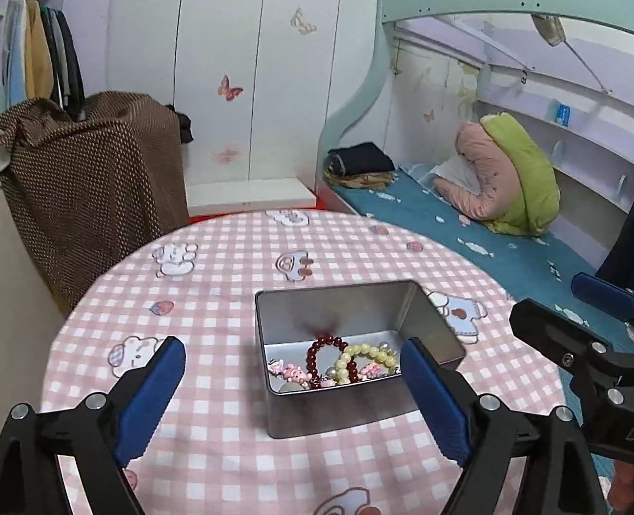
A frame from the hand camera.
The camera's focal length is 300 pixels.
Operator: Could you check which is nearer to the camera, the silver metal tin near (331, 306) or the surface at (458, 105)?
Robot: The silver metal tin near (331, 306) is closer to the camera.
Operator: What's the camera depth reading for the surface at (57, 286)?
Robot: Approximately 717 mm.
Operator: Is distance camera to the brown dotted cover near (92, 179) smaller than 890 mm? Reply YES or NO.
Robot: YES
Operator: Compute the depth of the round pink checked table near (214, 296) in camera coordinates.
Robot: Approximately 315 mm.
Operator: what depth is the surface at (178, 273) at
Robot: Around 339 mm.
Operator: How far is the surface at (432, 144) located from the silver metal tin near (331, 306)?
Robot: I get 1878 mm.
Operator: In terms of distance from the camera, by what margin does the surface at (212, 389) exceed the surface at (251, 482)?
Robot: By about 60 mm.
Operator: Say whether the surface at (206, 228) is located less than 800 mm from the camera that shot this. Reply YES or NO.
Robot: YES
